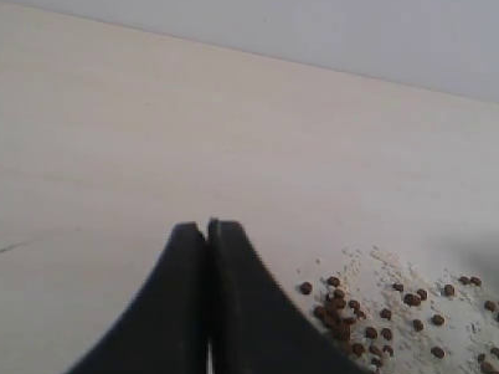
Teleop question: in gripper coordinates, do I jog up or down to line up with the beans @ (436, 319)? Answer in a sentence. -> For pointing at the beans @ (436, 319), the required vertical shift in the gripper's own frame is down.
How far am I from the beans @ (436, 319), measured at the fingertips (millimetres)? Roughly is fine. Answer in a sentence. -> The distance separating the beans @ (436, 319) from the fingertips is 359 millimeters.
